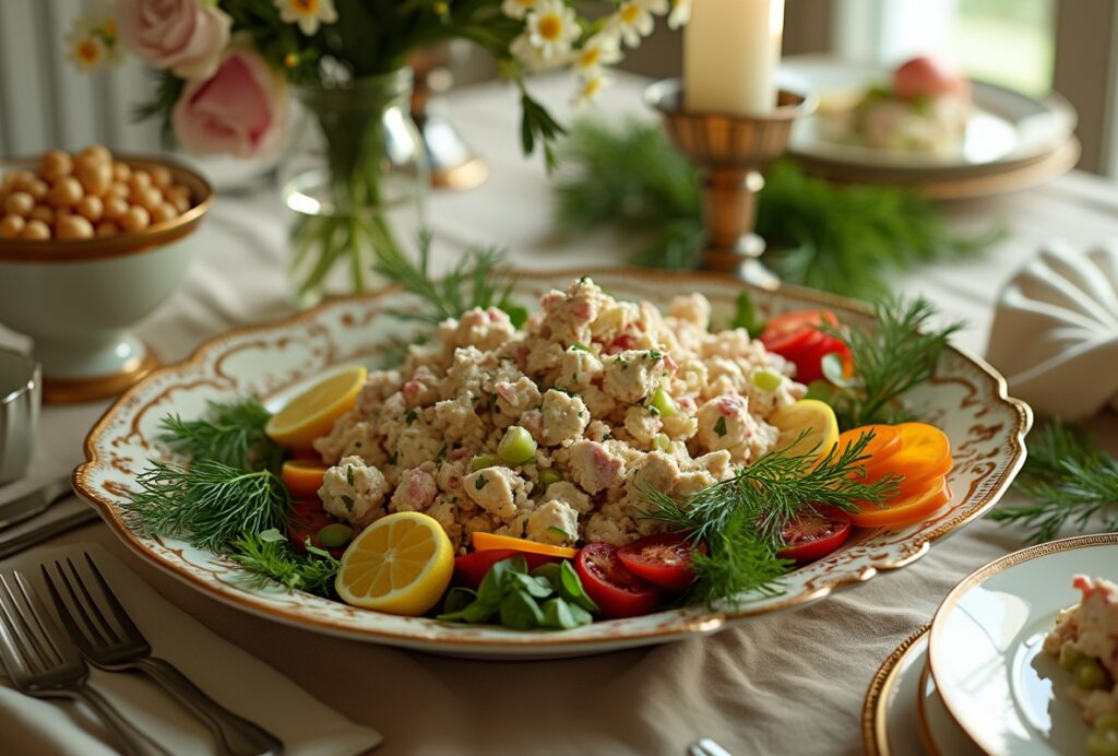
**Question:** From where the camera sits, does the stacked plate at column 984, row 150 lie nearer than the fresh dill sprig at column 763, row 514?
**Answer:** No.

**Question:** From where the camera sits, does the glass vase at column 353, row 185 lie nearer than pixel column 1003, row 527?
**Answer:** No.

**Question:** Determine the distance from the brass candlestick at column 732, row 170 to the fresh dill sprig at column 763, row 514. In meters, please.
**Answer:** 0.328 m.

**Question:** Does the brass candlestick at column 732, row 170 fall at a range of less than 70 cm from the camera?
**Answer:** No.

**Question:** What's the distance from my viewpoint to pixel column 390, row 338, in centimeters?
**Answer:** 101.3 cm.

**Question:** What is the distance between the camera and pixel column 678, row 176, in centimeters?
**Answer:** 124.1 cm.

